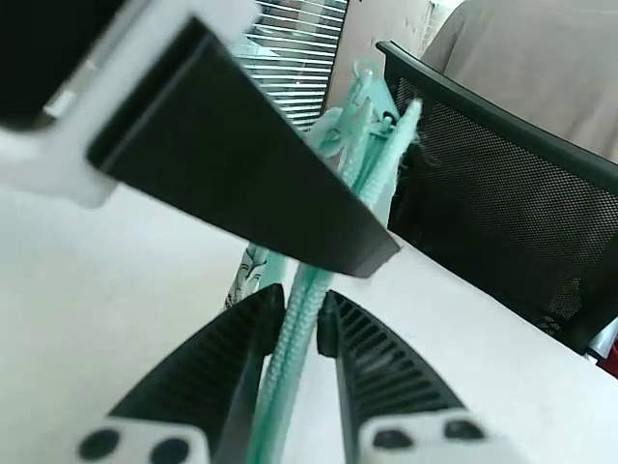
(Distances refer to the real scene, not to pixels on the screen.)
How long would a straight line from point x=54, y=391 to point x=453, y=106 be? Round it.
around 50 centimetres
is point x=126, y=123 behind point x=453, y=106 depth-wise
nope
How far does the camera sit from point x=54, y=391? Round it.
around 26 centimetres
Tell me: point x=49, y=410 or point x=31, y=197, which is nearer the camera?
point x=49, y=410
